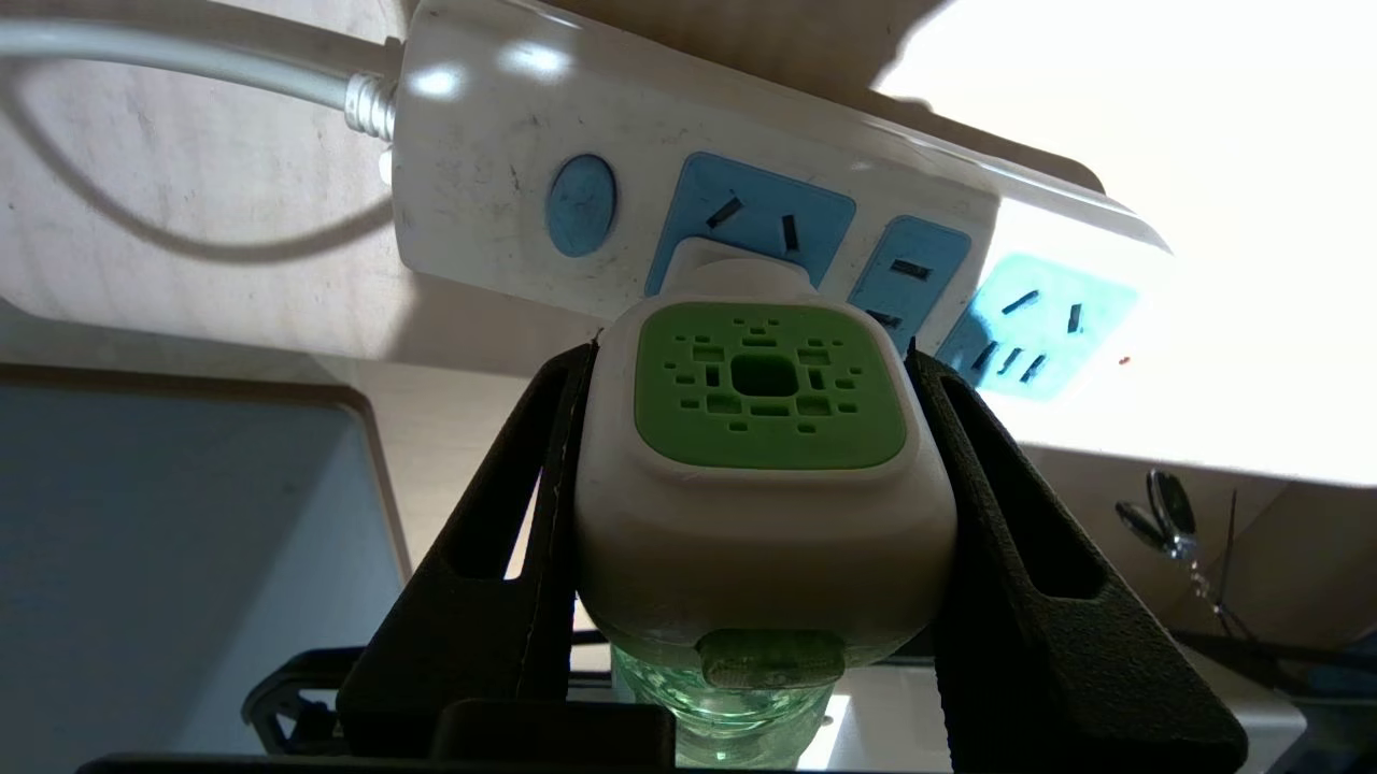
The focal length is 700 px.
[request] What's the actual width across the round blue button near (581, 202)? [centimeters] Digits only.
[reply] 1.3
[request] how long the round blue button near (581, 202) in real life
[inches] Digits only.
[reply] 0.8
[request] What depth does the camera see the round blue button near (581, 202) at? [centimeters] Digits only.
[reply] 13.6
